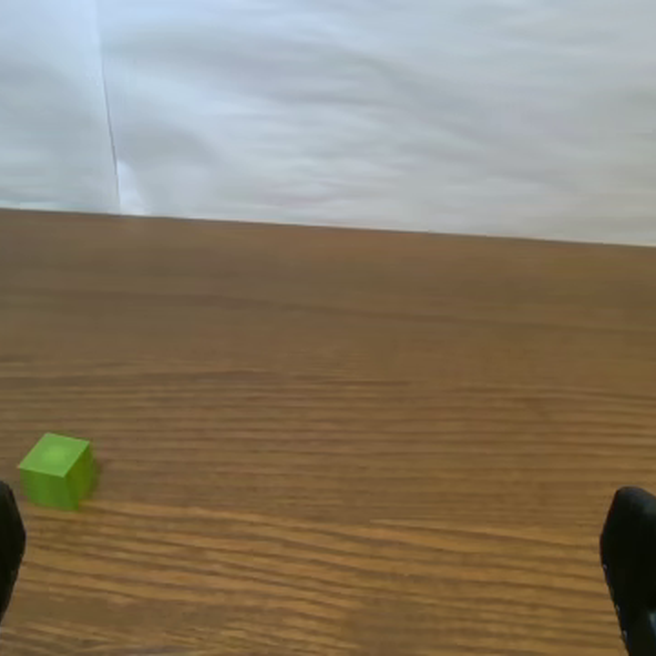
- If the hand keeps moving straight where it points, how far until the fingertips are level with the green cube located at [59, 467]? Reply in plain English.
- Along where the gripper points, the separation between its tips and the green cube located at [59, 467] is 13.6 cm.
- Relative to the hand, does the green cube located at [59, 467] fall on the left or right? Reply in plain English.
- In the photo, the green cube located at [59, 467] is found to the left of the gripper.
